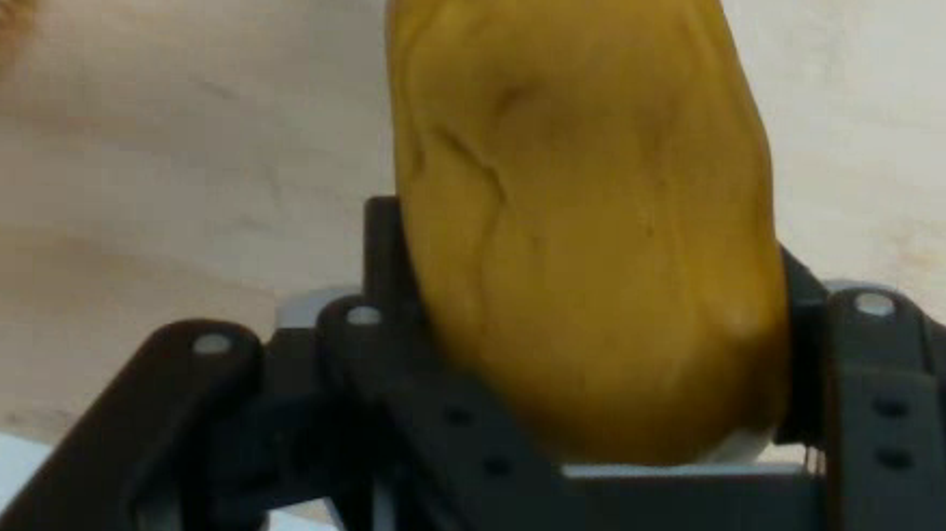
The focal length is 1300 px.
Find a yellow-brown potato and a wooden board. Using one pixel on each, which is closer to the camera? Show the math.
Yellow-brown potato: pixel (586, 169), depth ≈ 15.3 cm
Wooden board: pixel (236, 93), depth ≈ 29.1 cm
Comparison: 15.3 < 29.1
Closer to the camera: yellow-brown potato
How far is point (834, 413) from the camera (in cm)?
11.9
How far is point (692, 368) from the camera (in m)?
0.15
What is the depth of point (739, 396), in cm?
14.9
